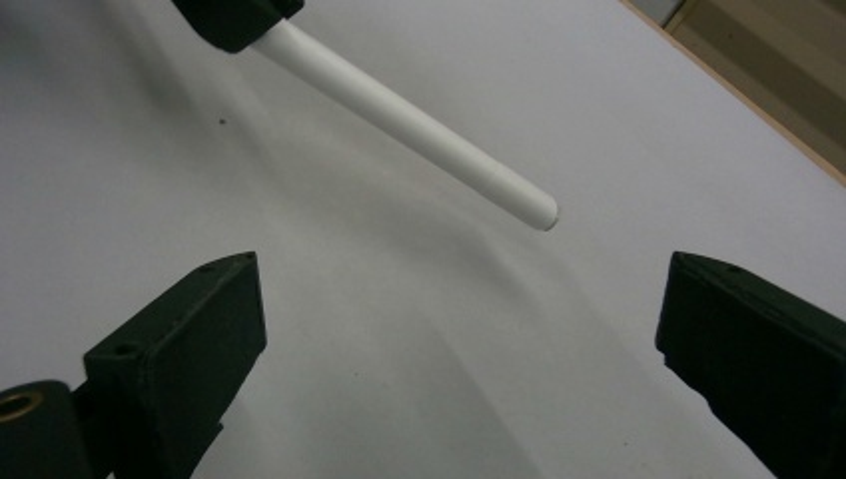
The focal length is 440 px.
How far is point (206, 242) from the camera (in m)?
0.136
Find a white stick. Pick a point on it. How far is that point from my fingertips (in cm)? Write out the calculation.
Where the fingertips would meet: pixel (456, 264), depth ≈ 11.2 cm
White stick: pixel (286, 44), depth ≈ 13.2 cm
Ahead = object depth - fingertip depth = 13.2 - 11.2 = 2.0 cm
Right of the fingertips ≈ -5.0 cm
Down from the fingertips ≈ -6.6 cm
Distance = √(ahead² + right² + down²) = √(2.0² + (-5.0)² + (-6.6)²) = 8.5 cm
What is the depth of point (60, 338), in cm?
10.9
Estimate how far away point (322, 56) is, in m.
0.135
